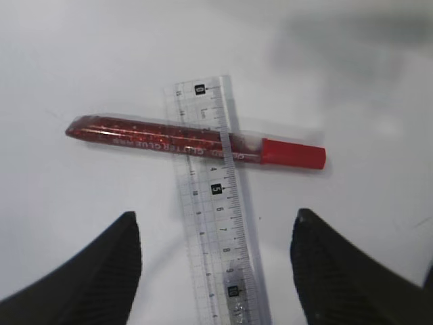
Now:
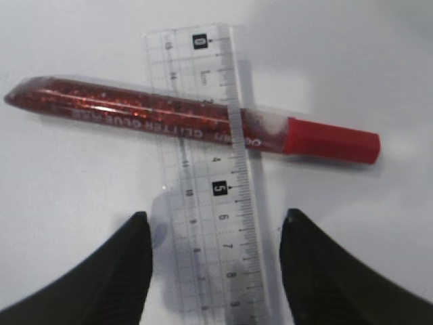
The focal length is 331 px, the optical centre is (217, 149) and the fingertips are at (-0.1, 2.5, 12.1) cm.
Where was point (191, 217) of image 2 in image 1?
[197, 210]
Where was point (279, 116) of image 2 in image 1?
[256, 138]
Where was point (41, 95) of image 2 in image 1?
[90, 129]
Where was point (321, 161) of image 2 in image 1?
[288, 169]
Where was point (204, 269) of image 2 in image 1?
[207, 246]
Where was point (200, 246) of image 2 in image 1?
[204, 230]
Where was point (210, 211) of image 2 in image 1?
[210, 205]
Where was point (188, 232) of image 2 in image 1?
[195, 221]
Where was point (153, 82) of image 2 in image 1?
[169, 117]
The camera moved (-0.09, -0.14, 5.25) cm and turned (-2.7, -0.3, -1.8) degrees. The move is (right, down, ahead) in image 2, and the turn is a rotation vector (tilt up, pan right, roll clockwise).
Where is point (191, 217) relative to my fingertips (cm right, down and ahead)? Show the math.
Same point in image 1: (197, 210)
Lens distortion: small
Without the rotation = (197, 210) rotated by (2.7, 0.3, 1.8) degrees = (197, 193)
Parallax in y = 193 − 217 = -24 px
Pixels from centre = 193 − 149 = 44 px
Depth = (focal length × move down − pixels from centre × move ahead) ÷ parallax = (331 × (-0.14) − 44 × 5.25) ÷ (-24) = (-46.34 − 231) ÷ (-24) = -277.34 ÷ (-24) = 11.6 cm
Right of the camera = (x − centre x) × depth ÷ focal length = (191 − 217) × 11.6 ÷ 331 = -0.9 cm
Down from the camera = (y − centre y) × depth ÷ focal length = (217 − 149) × 11.6 ÷ 331 = 2.4 cm
Offset = (right, down, depth) − fingertips = (-0.9, 2.4, 11.6) − (-0.1, 2.5, 12.1) = (-0.8, -0.1, -0.5) cm
Between the fingers? yes
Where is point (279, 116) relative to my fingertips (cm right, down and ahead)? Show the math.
Same point in image 1: (256, 138)
Lens distortion: small
Without the rotation = (256, 138) rotated by (2.7, 0.3, 1.8) degrees = (258, 124)
Parallax in x = 258 − 279 = -21 px
Pixels from centre = 258 − 217 = 41 px
Depth = (focal length × move right − pixels from centre × move ahead) ÷ parallax = (331 × (-0.09) − 41 × 5.25) ÷ (-21) = (-29.79 − 215.25) ÷ (-21) = -245.04 ÷ (-21) = 11.7 cm
Right of the camera = (x − centre x) × depth ÷ focal length = (279 − 217) × 11.7 ÷ 331 = 2.2 cm
Down from the camera = (y − centre y) × depth ÷ focal length = (116 − 149) × 11.7 ÷ 331 = -1.2 cm
Offset = (right, down, depth) − fingertips = (2.2, -1.2, 11.7) − (-0.1, 2.5, 12.1) = (2.3, -3.7, -0.4) cm
Between the fingers? no
